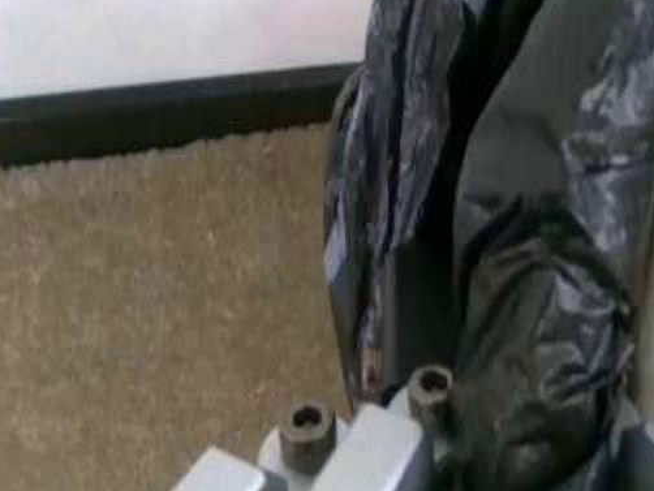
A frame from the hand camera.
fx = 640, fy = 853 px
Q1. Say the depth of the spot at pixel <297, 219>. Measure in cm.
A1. about 46.2 centimeters

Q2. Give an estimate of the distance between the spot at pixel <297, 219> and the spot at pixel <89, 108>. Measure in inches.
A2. about 5.7 inches

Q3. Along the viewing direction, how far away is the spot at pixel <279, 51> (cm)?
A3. about 43.2 centimeters

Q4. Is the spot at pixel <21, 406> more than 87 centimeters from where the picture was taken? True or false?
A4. false

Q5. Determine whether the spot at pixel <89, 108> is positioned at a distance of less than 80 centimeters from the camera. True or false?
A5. true

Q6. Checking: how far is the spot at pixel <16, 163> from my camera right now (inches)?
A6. about 17.8 inches

